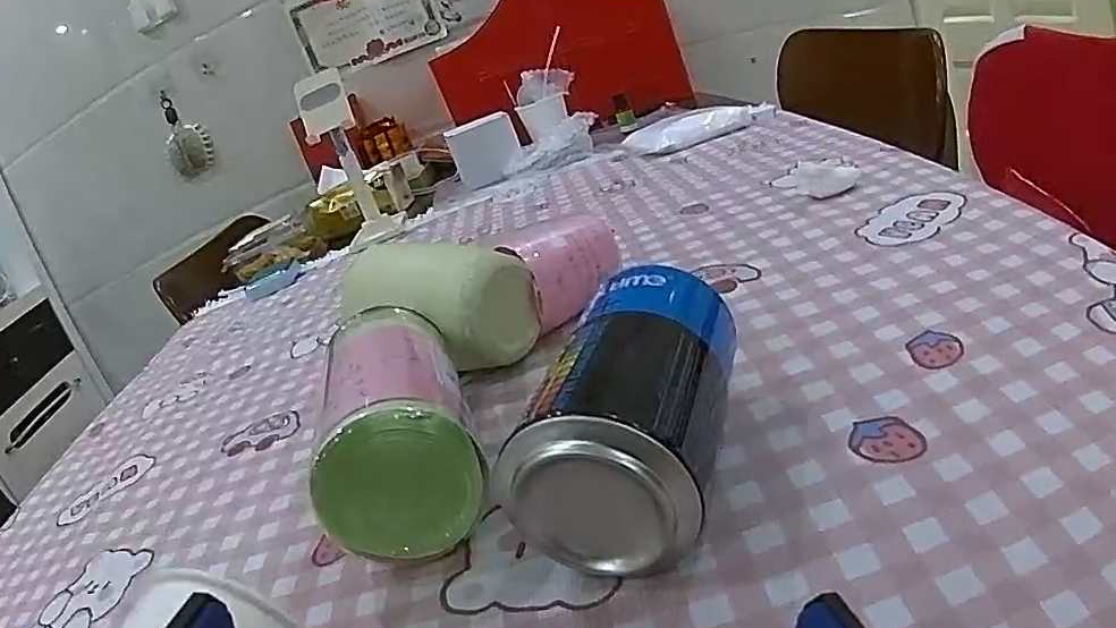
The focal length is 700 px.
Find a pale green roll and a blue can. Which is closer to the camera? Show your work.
Pale green roll: at (475, 290), depth ~ 35.5 cm
Blue can: at (602, 475), depth ~ 19.2 cm
Compare the depths: 19.2 < 35.5
Closer to the camera: blue can
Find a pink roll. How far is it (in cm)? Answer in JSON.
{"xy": [571, 255], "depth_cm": 39.3}
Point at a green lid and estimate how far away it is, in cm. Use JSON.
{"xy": [400, 480], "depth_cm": 25.0}
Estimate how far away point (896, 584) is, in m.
0.176
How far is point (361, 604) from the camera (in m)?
0.257
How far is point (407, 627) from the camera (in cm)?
23.7
